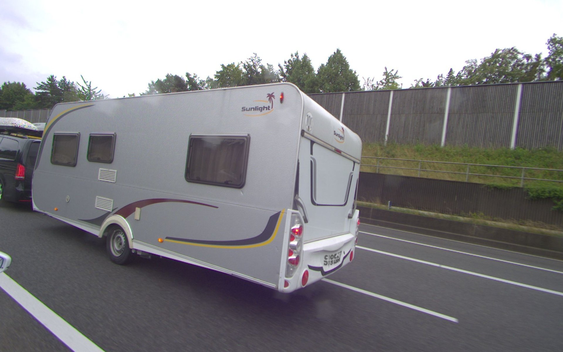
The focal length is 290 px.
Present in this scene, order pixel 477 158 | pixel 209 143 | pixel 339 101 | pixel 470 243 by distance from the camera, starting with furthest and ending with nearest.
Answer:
pixel 477 158, pixel 470 243, pixel 209 143, pixel 339 101

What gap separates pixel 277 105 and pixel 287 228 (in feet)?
4.02

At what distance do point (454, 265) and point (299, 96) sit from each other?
7304 mm

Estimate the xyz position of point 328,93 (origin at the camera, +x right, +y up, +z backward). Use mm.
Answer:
(442, 835, -2770)

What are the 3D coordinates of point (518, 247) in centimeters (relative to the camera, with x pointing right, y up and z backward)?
(1070, -279, -1313)

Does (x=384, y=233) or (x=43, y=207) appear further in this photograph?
(x=43, y=207)

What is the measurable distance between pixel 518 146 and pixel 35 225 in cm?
2418

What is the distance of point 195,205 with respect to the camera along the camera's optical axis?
137 inches

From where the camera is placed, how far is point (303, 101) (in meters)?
2.88

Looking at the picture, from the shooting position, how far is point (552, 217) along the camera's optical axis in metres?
13.6

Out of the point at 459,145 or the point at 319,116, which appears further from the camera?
the point at 459,145

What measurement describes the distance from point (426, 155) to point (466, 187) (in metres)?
4.54

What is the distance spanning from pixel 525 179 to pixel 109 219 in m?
19.4

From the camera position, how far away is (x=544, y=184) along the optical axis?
45.8 feet

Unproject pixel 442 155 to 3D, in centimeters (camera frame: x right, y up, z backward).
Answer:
(1076, 187, -1948)

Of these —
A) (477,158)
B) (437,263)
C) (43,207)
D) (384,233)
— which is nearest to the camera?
(384,233)

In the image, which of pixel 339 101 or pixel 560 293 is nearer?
pixel 339 101

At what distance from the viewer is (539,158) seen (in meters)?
16.7

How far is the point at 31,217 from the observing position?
254 inches

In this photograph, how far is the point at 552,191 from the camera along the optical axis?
44.3 ft

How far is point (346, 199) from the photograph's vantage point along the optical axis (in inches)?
102

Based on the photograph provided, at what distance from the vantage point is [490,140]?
19.5m

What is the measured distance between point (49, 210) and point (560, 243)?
18.1m
